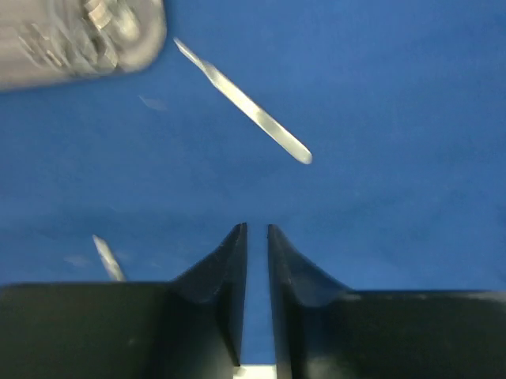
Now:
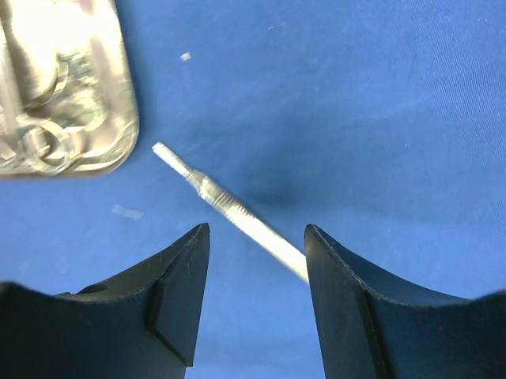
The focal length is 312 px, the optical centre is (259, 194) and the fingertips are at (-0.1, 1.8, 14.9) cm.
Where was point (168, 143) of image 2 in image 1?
[185, 41]
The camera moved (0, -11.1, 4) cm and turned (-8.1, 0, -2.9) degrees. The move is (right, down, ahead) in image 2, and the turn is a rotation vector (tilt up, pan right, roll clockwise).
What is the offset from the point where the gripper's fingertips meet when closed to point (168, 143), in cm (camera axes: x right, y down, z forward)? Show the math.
In image 1: (185, 41)
Lens distortion: small
Without the rotation = (185, 41) rotated by (8.1, 0, 2.9) degrees = (188, -22)
Disparity in y = -22 - 143 = -165 px
Pixels from centre = -22 - 194 = -216 px
Depth = (focal length * move down - pixels from centre * move ahead) / disparity = (312 * (-11.1) - (-216) * 4) / (-165) = (-3463.2 - (-864)) / (-165) = -2599.2 / (-165) = 15.8 cm
Right of the camera = (x - centre x) * depth / focal length = (168 - 259) * 15.8 / 312 = -4.6 cm
Down from the camera = (y - centre y) * depth / focal length = (143 - 194) * 15.8 / 312 = -2.6 cm
Offset = (right, down, depth) - fingertips = (-4.6, -2.6, 15.8) - (-0.1, 1.8, 14.9) = (-4.5, -4.4, 0.9) cm
Between the fingers? no
